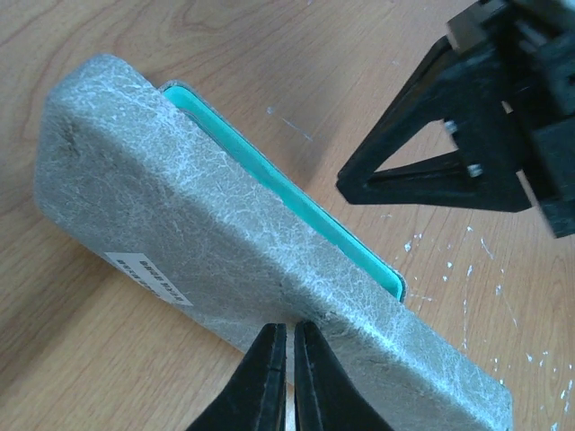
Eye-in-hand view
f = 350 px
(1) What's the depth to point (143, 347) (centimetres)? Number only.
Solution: 13.5
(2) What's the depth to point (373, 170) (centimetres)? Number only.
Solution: 16.0
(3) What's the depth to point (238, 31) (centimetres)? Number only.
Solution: 20.1
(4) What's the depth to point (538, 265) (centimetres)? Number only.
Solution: 32.2
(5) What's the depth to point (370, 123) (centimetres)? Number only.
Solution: 24.4
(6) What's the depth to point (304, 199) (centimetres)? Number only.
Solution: 16.8
